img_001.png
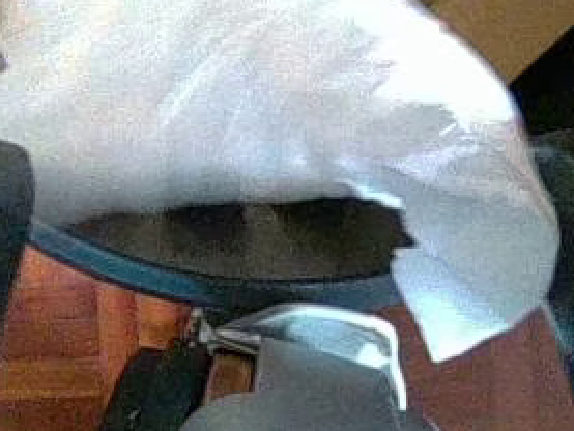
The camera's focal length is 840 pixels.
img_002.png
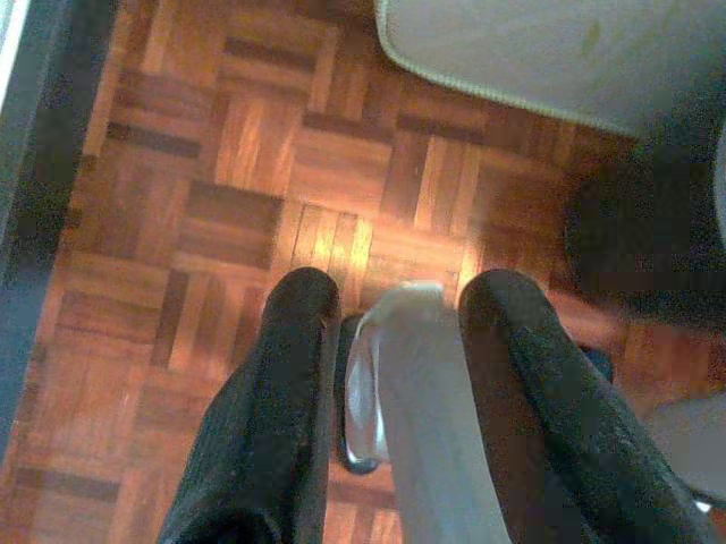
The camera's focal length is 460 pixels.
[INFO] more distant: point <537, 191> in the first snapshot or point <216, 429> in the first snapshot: point <216, 429> in the first snapshot
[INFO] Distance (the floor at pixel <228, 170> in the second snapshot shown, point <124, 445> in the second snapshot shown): 38 cm
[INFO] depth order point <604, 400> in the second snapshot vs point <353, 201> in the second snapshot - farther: point <353, 201> in the second snapshot
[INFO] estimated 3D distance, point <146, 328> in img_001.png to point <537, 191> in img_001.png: 52 cm
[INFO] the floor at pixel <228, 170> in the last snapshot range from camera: 62 cm
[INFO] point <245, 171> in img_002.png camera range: 62 cm
